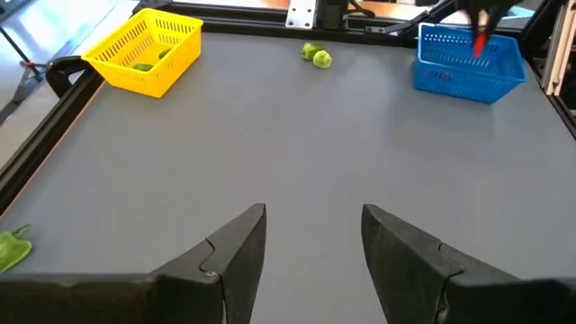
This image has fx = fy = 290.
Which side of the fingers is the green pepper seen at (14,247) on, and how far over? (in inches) left by 11.0
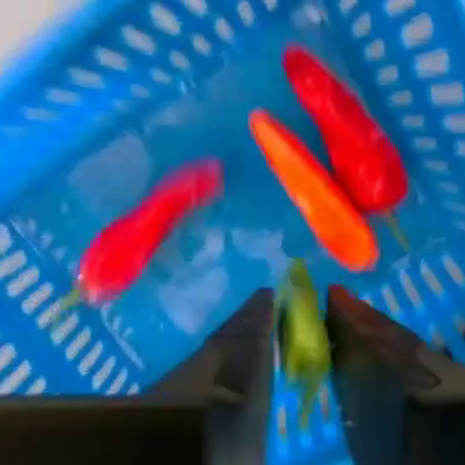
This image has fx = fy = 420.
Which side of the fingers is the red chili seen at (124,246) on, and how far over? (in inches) left by 2.1
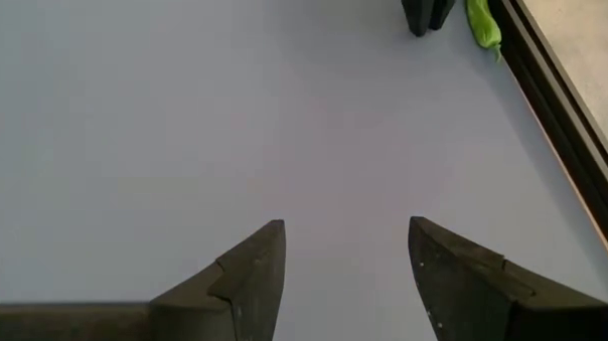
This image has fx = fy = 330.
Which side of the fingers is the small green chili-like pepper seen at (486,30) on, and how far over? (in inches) right by 4.6
